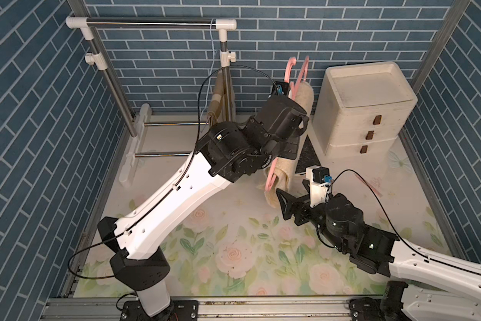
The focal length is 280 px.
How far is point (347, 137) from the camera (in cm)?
101.4
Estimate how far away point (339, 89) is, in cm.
96.1
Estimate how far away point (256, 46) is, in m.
1.019
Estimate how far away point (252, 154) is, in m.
0.421
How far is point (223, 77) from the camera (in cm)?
88.3
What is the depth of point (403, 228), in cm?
91.8
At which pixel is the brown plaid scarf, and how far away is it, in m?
(224, 97), 0.939 m
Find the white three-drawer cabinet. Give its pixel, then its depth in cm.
(361, 110), 90.9 cm
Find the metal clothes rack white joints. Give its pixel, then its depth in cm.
(137, 128), 112.9 cm
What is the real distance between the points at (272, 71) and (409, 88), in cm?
48.7
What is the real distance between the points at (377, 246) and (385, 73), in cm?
69.5
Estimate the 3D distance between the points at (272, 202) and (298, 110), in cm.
41.0
